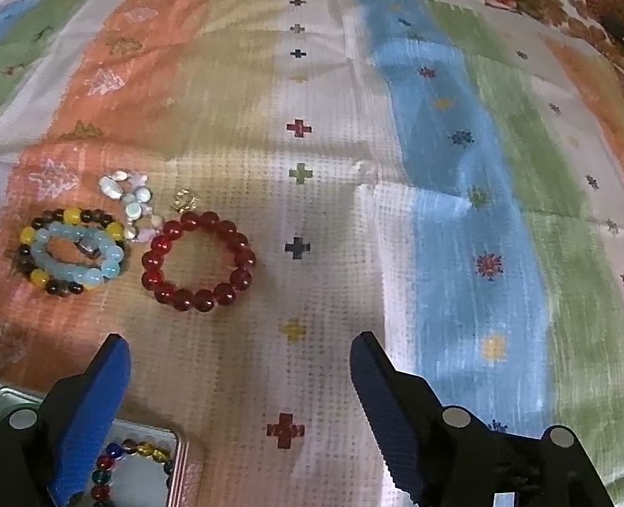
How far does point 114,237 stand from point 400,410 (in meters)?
0.222

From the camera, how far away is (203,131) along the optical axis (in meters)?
0.290

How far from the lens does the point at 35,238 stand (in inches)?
8.98

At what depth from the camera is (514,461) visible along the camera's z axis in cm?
7.3

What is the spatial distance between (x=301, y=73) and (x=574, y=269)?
0.993 feet

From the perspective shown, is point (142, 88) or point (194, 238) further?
point (142, 88)

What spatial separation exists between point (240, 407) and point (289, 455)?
0.038 metres

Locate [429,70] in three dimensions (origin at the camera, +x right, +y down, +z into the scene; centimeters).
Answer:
(13.4, -19.4, 37.7)

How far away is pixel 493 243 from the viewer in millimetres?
271

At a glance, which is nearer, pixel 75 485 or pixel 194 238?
pixel 75 485

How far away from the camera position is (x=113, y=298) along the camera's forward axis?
8.72 inches

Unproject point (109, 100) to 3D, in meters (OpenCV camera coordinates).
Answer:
(-0.183, -0.144, 0.306)

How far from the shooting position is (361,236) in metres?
0.257

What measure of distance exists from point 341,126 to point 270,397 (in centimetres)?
21.7

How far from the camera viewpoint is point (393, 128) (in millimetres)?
317

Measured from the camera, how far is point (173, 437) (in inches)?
7.17
